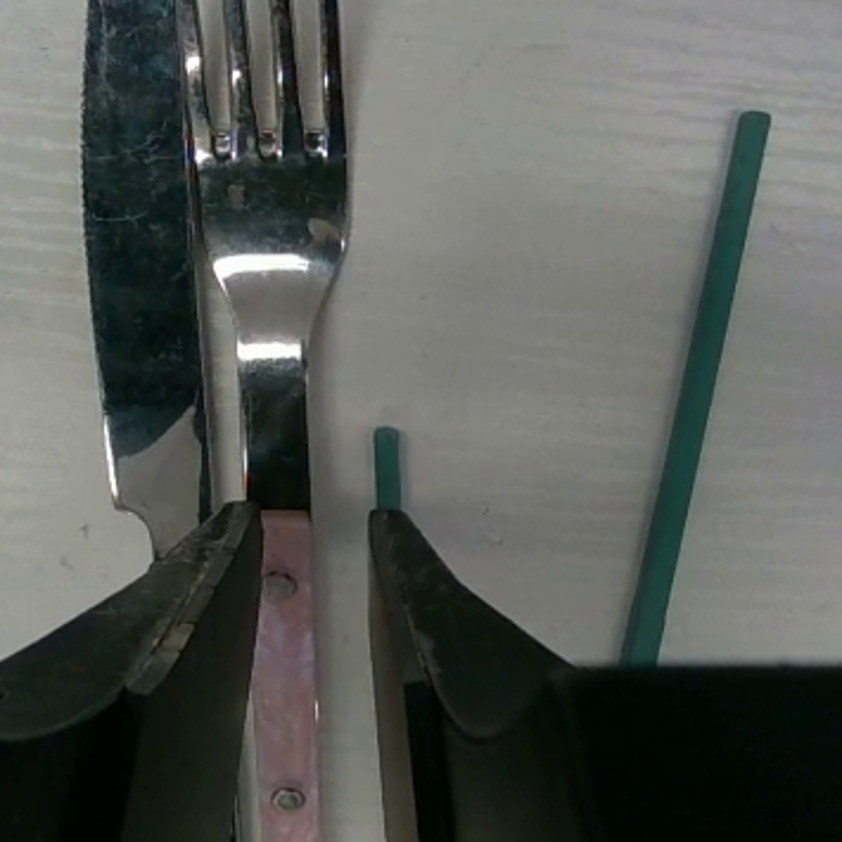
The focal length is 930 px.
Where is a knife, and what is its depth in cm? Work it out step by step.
Location: (136, 186)
Edges: (84, 200), (188, 193)
Apparent size = sqrt((188 - 84)^2 + (200 - 193)^2) = 104 px
Physical size: about 1.7 cm
Distance = focal length * physical size / apparent size = 930 * 1.7 / 104 = 15.2 cm
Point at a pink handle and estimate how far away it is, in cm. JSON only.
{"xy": [285, 679], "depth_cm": 16.7}
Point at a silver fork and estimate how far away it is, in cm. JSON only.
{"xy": [269, 179], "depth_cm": 14.5}
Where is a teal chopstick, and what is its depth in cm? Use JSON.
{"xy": [700, 371], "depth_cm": 15.2}
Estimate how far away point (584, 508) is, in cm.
16.1
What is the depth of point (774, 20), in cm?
13.5
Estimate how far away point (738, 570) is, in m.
0.164
